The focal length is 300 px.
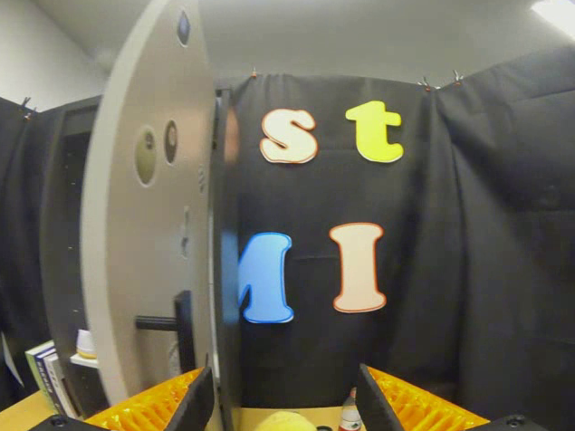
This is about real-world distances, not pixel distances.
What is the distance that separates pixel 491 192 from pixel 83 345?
1144 millimetres

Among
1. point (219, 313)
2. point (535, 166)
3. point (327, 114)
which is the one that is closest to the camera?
point (219, 313)

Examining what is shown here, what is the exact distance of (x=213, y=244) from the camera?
46.7 cm

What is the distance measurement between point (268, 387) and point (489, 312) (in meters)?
0.705

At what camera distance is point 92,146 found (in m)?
0.148

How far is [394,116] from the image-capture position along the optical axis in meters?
0.946

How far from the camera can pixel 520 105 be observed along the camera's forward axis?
680mm

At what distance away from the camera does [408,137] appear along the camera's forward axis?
36.68 inches

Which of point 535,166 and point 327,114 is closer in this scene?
point 535,166

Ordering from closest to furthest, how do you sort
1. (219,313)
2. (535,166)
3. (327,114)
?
(219,313)
(535,166)
(327,114)

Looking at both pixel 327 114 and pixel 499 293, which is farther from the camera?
pixel 327 114

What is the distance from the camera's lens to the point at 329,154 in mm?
908

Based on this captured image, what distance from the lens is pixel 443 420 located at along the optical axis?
2.93 inches

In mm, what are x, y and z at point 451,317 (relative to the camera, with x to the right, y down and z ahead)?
(499, 337, 750)

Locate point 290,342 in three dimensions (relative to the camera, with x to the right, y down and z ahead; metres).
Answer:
(0.007, 0.419, 0.784)

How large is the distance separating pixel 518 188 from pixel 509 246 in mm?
197

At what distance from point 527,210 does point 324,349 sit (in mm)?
769

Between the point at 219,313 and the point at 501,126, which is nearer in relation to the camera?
the point at 219,313

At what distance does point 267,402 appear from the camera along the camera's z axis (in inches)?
28.99

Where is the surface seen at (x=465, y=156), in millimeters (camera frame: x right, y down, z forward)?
(566, -240, 820)

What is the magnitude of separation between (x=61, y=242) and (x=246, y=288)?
19.87 inches

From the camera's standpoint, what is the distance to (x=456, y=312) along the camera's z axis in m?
0.751

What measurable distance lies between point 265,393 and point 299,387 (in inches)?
4.20
